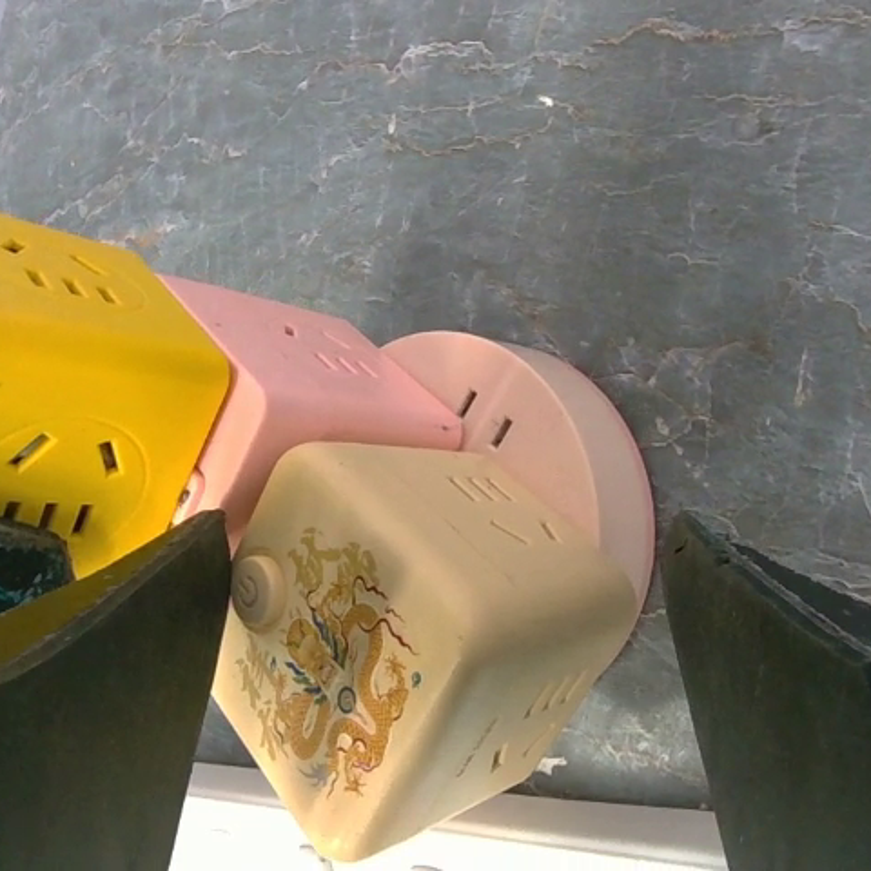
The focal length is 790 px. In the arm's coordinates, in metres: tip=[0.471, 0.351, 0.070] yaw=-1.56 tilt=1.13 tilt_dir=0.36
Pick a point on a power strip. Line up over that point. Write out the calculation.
Power strip: at (514, 833)
Where the gripper would land: (446, 526)
Gap right in the picture ~ -0.008 m, ignoring height (the point only appears right of the landing spot because of the viewpoint)
Gap up in the picture ~ -0.067 m
Picture right, in the arm's axes = (cos(yaw), sin(yaw)) = (cos(-1.56), sin(-1.56)) = (0.011, -1.000)
Picture up, in the arm's axes = (-sin(yaw), cos(yaw)) = (1.000, 0.011)
Move = gap right * picture right + gap up * picture up = -0.008 * (0.011, -1.000) + (-0.067) * (1.000, 0.011) = (-0.067, 0.007) m
New position = tip + move = (0.471, 0.351) + (-0.067, 0.007) = (0.404, 0.358) m
Length of the move = sqrt((-0.067)**2 + 0.007**2) = 0.067 m
Lined up before the move (within 0.02 m)? 0.067 >= 0.02, so no
